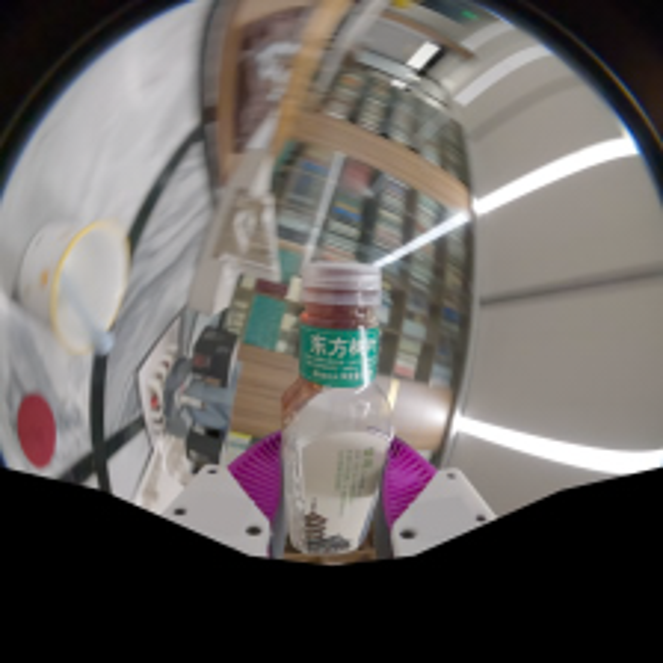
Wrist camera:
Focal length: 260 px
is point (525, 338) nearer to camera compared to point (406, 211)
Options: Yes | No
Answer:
Yes
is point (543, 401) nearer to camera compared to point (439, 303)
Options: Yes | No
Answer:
Yes
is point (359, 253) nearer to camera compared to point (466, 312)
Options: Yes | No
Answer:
Yes
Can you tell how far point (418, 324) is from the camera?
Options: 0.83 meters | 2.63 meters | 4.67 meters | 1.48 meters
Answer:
2.63 meters
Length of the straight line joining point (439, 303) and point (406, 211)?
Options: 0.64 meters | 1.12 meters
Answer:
1.12 meters
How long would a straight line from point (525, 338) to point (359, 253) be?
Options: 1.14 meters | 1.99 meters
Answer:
1.99 meters
